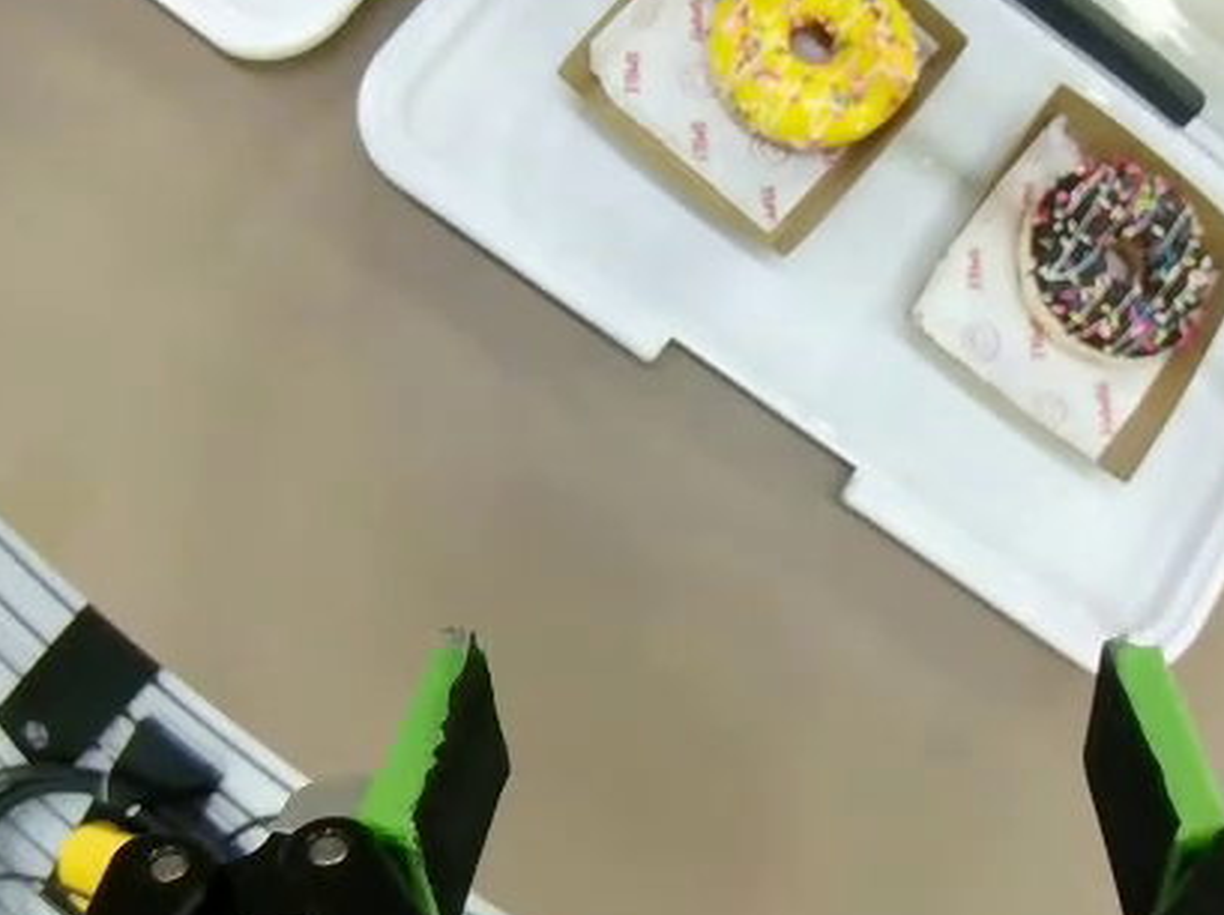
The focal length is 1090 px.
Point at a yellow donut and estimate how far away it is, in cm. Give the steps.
Location: (797, 100)
Opposite edges: (710, 50), (917, 50)
Size in the image = 917 - 710 = 207 px
True size ≈ 9.3 cm
Distance from the camera = focal length × true size / size in the image = 1090 × 9.3 / 207 = 49.0 cm
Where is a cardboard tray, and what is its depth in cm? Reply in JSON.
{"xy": [576, 70], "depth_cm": 46.3}
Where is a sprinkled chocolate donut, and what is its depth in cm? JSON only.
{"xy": [1114, 264], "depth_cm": 49.1}
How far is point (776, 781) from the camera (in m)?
0.462
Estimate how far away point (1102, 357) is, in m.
0.485
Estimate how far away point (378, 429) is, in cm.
45.6
